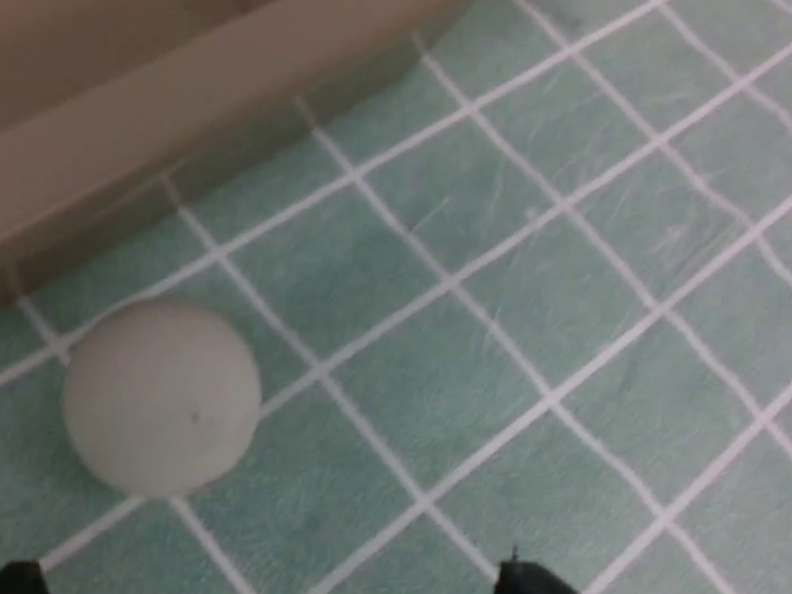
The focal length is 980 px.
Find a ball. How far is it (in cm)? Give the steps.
Position in the image: (163, 398)
Opposite edges: (73, 449), (248, 344)
Size in the image = sqrt((248 - 73)^2 + (449 - 344)^2) = 204 px
Physical size ≈ 4.0 cm
Depth = focal length * physical size / size in the image = 980 * 4.0 / 204 = 19.2 cm
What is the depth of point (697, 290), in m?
0.277
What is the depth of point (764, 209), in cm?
30.0
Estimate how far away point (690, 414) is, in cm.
25.6
